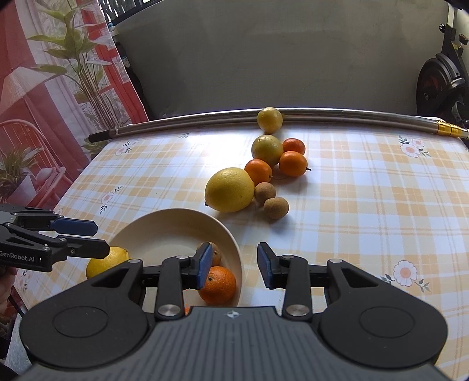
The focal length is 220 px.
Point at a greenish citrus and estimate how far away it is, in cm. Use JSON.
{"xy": [267, 149], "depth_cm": 29.9}
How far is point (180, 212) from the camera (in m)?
0.270
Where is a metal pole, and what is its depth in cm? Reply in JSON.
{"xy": [351, 116], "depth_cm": 35.0}
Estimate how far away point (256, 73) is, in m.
1.256
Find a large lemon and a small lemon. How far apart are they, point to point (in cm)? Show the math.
Large lemon: pixel (229, 189), depth ~ 25.1 cm
Small lemon: pixel (269, 119), depth ~ 36.9 cm
Offset across the image ~ 14.3 cm
Depth offset = 36.9 - 25.1 = 11.8 cm
Distance = sqrt(offset across the image**2 + depth offset**2) = sqrt(14.3**2 + 11.8**2) = 18.5 cm
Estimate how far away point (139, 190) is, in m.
0.367
